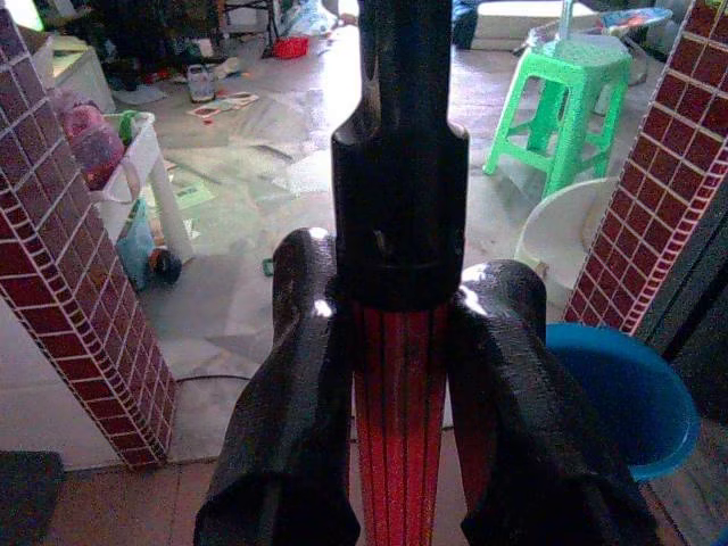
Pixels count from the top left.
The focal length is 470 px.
### Pick the farther one: the surface at (692, 355) or the surface at (551, 211).
surface at (551, 211)

### Give the depth of the surface at (222, 256) relative to the camera. Give it in cm. Leave out the unit.
121.5

### the surface at (199, 248) vs the surface at (94, 350), which is further away
surface at (199, 248)

### Camera distance of the surface at (21, 185) in cm? Leave out the unit.
49.8

### Guess how far the surface at (659, 243) is from the lens. Give it in cm. Leave out the unit.
72.4

### How far would I have to move to get from the surface at (551, 211) to the surface at (222, 256) in a straight line in cm? Leave out the unit.
85.6

